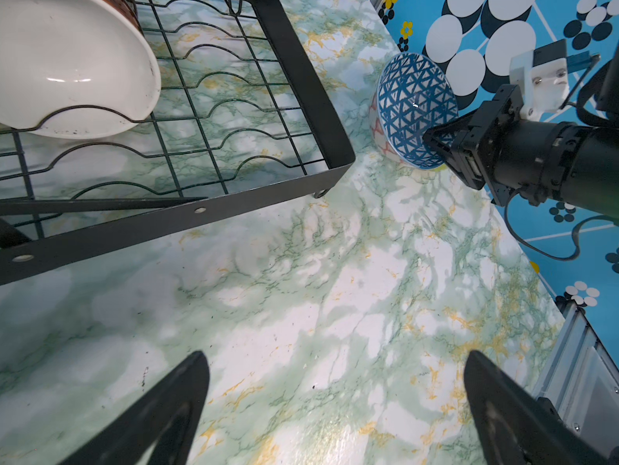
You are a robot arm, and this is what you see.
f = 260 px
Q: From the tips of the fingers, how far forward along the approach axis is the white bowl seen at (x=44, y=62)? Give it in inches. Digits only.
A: 6.8
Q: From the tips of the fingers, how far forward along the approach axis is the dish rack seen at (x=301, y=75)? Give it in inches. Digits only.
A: 11.6
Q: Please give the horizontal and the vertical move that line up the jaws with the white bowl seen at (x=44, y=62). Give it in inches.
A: left by 8.9 and up by 3.7
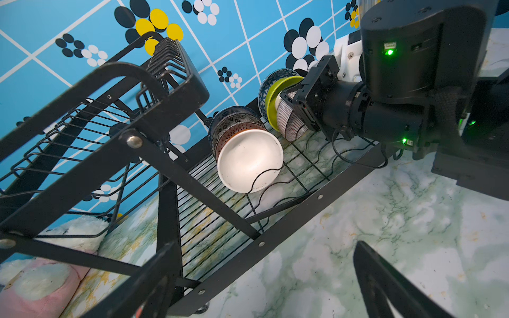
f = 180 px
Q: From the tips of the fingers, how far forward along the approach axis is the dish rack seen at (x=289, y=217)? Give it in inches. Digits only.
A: 4.1
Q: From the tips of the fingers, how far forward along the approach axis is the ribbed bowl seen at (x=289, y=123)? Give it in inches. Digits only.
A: 9.4
